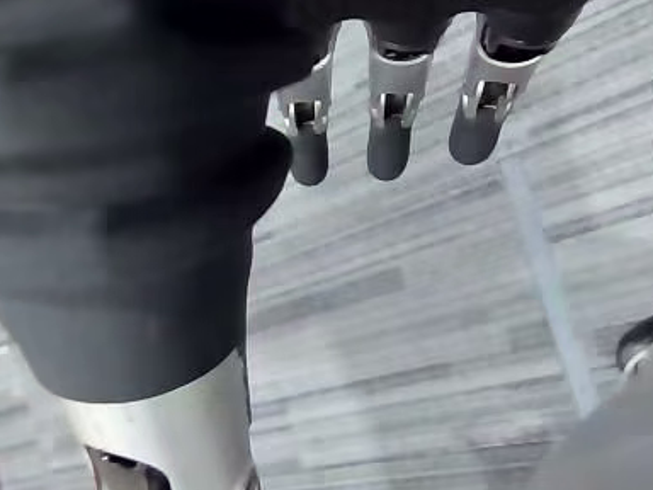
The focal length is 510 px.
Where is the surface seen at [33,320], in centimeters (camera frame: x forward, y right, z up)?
(6.1, -3.6, -0.9)

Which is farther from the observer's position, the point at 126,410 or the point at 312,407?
the point at 312,407

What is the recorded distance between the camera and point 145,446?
6.9 cm

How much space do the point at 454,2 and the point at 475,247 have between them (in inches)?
20.11

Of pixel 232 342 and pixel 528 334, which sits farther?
pixel 528 334

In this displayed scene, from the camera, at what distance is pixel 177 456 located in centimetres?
7.2

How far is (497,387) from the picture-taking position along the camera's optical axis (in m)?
0.561

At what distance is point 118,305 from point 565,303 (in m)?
0.553

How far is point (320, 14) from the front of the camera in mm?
70

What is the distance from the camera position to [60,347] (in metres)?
0.062

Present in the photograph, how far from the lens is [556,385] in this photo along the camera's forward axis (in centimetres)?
53.5

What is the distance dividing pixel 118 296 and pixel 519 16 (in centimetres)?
9.0

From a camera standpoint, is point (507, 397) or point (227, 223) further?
point (507, 397)

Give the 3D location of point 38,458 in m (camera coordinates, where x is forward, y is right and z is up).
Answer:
(0.890, -0.525, -0.389)

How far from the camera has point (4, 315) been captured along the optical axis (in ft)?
0.206

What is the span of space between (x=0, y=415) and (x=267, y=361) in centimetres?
61.6

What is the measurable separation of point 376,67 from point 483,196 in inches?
18.02

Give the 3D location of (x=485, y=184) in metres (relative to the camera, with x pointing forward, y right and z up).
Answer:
(0.582, 0.175, 0.065)

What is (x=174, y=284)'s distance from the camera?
6.2cm

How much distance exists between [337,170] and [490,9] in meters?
0.568

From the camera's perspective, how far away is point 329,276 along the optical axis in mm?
663
